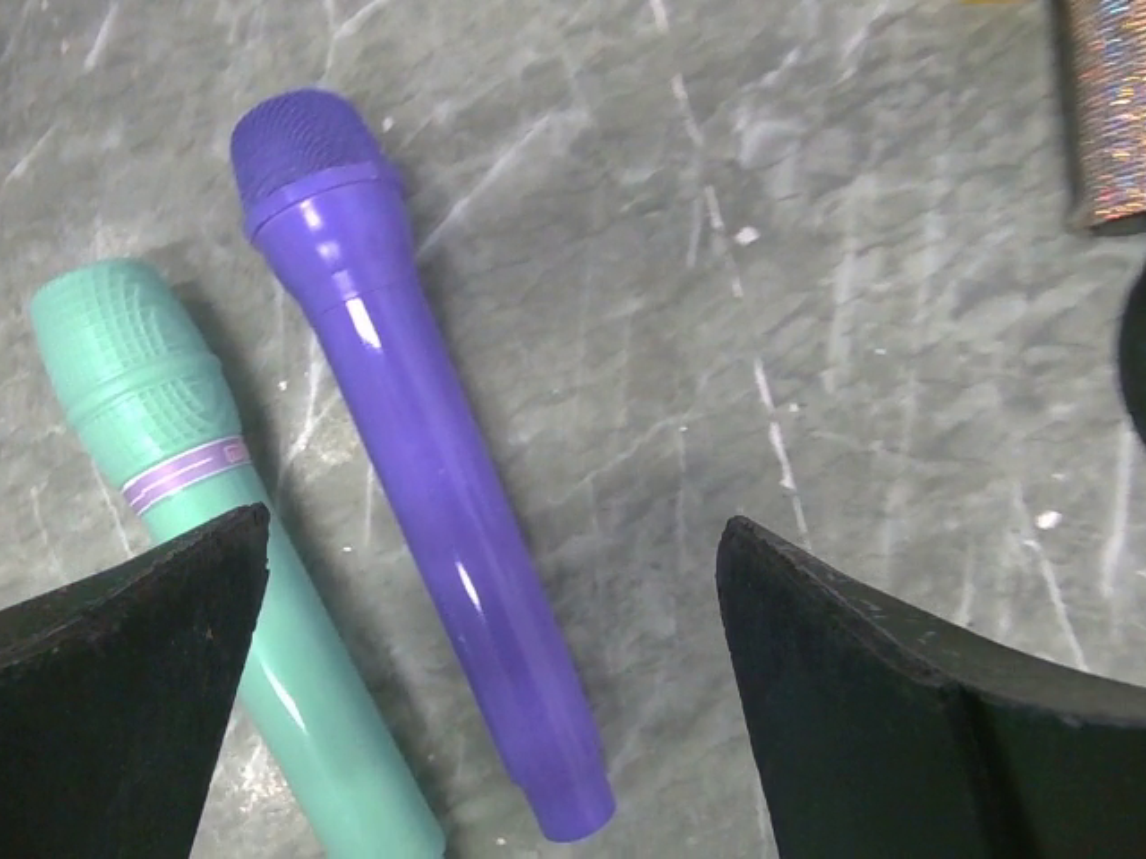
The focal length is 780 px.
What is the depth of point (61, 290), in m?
0.213
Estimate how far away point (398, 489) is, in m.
0.225
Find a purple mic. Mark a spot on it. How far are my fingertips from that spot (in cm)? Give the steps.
Where the fingertips would meet: at (491, 525), depth ≈ 14.9 cm
Purple mic: at (321, 192), depth ≈ 21.4 cm
Forward = object depth − fingertip depth = 21.4 − 14.9 = 6.5 cm
Right of the fingertips ≈ -5.0 cm
Down from the fingertips ≈ -8.5 cm
Total distance = √(forward² + right² + down²) = √(6.5² + (-5.0)² + (-8.5)²) = 11.8 cm
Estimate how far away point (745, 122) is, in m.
0.267
